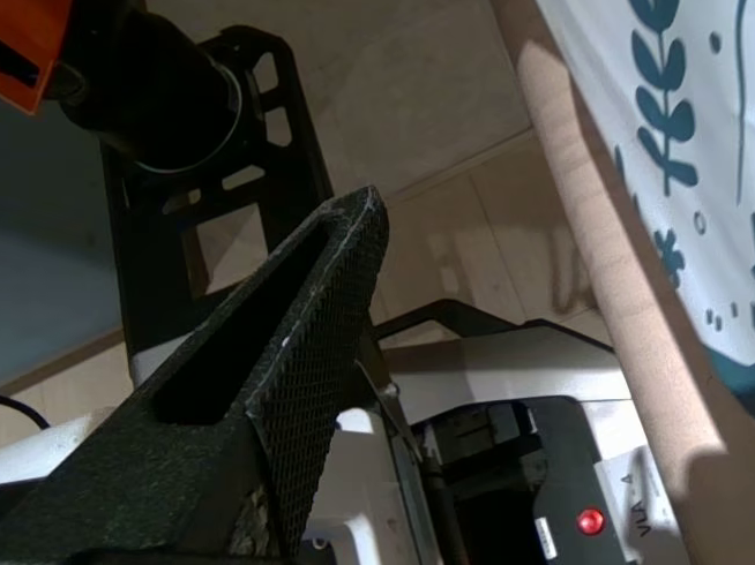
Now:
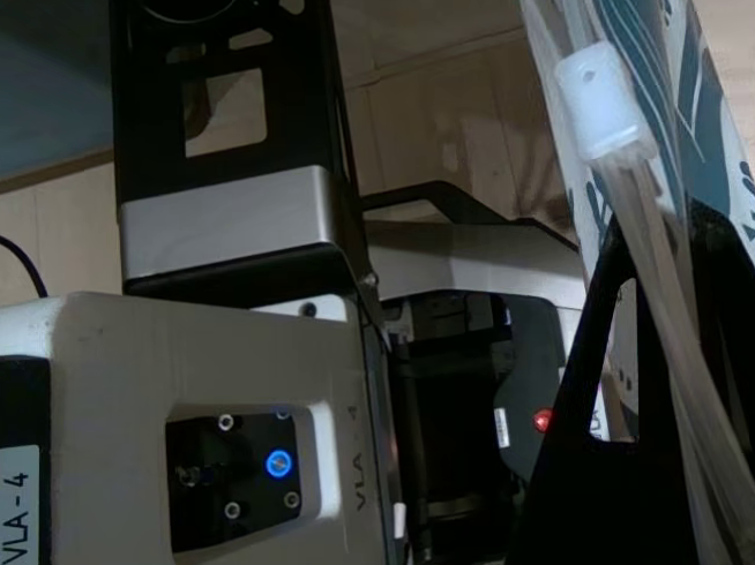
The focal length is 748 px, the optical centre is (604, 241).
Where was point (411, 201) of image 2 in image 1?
[418, 324]
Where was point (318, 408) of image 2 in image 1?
[356, 523]
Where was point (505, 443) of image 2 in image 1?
[551, 553]
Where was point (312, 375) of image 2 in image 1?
[345, 489]
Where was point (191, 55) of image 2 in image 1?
[186, 203]
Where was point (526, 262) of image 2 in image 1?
[543, 362]
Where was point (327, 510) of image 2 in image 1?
out of view
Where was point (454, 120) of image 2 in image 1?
[448, 242]
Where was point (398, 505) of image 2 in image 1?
out of view
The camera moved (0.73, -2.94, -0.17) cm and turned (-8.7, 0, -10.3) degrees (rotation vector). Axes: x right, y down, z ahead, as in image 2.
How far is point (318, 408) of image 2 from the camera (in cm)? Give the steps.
Match in image 1: (356, 523)
Lens distortion: small
With the camera's turn undone = (356, 523) rotated by (8.7, 0, 10.3) degrees = (331, 354)
Parallax in y = 354 − 408 = -54 px
Pixels from centre = 354 − 241 = 113 px
Depth = (focal length × move down − pixels from centre × move ahead) ÷ parallax = (748 × (-2.94) − 113 × (-0.17)) ÷ (-54) = (-2199.12 − (-19.21)) ÷ (-54) = -2179.91 ÷ (-54) = 40.4 cm
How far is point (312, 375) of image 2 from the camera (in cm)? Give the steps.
Match in image 1: (345, 489)
Lens distortion: small
With the camera's turn undone = (345, 489) rotated by (8.7, 0, 10.3) degrees = (325, 321)
Parallax in y = 321 − 375 = -54 px
Pixels from centre = 321 − 241 = 80 px
Depth = (focal length × move down − pixels from centre × move ahead) ÷ parallax = (748 × (-2.94) − 80 × (-0.17)) ÷ (-54) = (-2199.12 − (-13.6)) ÷ (-54) = -2185.52 ÷ (-54) = 40.5 cm
